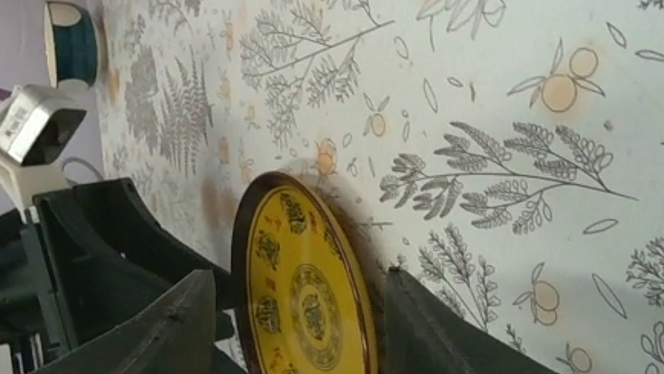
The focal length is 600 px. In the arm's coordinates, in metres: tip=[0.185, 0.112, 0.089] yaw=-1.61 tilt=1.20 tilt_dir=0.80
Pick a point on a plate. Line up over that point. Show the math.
Plate: at (305, 327)
Spot straight below the gripper: (525, 242)
Error right in the image: about -0.140 m
Error up in the image: about -0.080 m
Image right, in the arm's axes = (cos(yaw), sin(yaw)) = (cos(-1.61), sin(-1.61)) = (-0.039, -0.999)
Image up, in the arm's axes = (-sin(yaw), cos(yaw)) = (0.999, -0.039)
Move = error right * image right + error up * image up = -0.140 * (-0.039, -0.999) + (-0.080) * (0.999, -0.039) = (-0.074, 0.143) m
New position = tip + move = (0.185, 0.112) + (-0.074, 0.143) = (0.111, 0.255) m
Length of the move = sqrt((-0.074)^2 + 0.143^2) = 0.161 m
Already lined up (within 0.02 m)? 0.161 >= 0.02, so no
